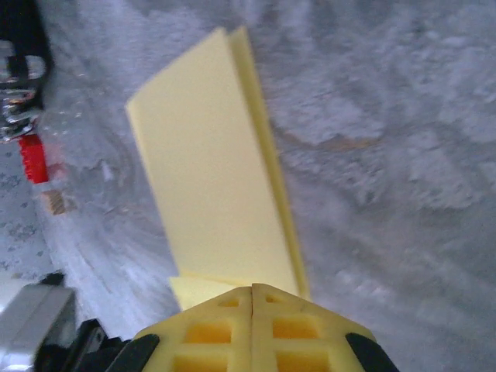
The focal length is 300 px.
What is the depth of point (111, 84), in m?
0.200
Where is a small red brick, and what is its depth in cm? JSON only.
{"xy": [32, 159], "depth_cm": 41.5}
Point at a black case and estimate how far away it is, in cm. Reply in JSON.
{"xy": [16, 46], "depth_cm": 25.7}
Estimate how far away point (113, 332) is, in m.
0.384
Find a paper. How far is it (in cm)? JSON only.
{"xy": [210, 177], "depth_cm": 14.3}
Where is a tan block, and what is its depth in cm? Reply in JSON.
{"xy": [54, 201], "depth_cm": 40.7}
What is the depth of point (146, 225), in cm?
21.6
